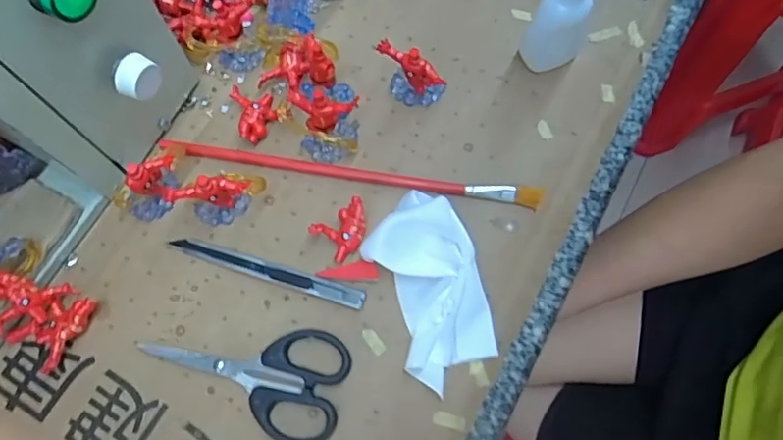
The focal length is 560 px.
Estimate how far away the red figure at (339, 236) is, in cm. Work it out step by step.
Edges: (309, 233), (362, 199)
Real size across the view: about 4.0 cm
Size in pixels = sqrt((362 - 309)^2 + (233 - 199)^2) = 63 px
Distance = focal length * real size / size in pixels = 560 * 4.0 / 63 = 35.6 cm
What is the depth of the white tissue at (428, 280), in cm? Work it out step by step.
Edges: (407, 192), (472, 361)
Real size across the view: about 10.9 cm
Size in pixels = sqrt((472 - 407)^2 + (361 - 192)^2) = 181 px
Distance = focal length * real size / size in pixels = 560 * 10.9 / 181 = 33.7 cm
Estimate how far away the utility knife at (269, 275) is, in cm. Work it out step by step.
Edges: (169, 241), (364, 303)
Real size across the view: about 13.1 cm
Size in pixels = sqrt((364 - 169)^2 + (303 - 241)^2) = 205 px
Distance = focal length * real size / size in pixels = 560 * 13.1 / 205 = 35.8 cm
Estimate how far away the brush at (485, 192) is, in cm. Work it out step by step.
Edges: (162, 139), (543, 199)
Real size across the view: about 26.1 cm
Size in pixels = sqrt((543 - 162)^2 + (199 - 139)^2) = 386 px
Distance = focal length * real size / size in pixels = 560 * 26.1 / 386 = 37.9 cm
